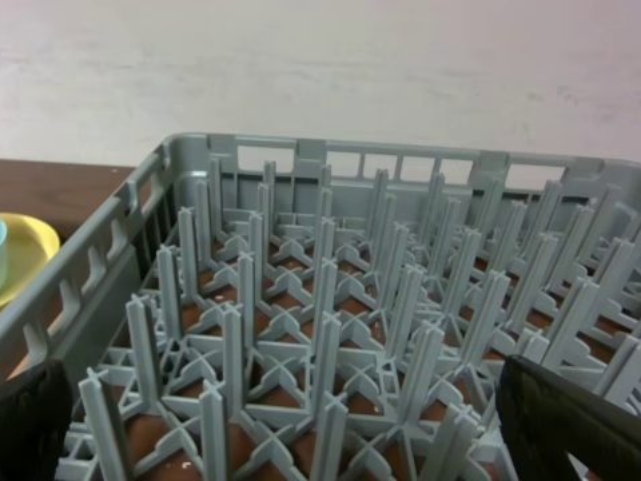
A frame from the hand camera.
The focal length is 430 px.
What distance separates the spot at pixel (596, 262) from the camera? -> 17.4 in
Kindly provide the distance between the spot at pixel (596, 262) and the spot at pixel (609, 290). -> 4.3 in
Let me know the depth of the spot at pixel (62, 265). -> 9.2 in
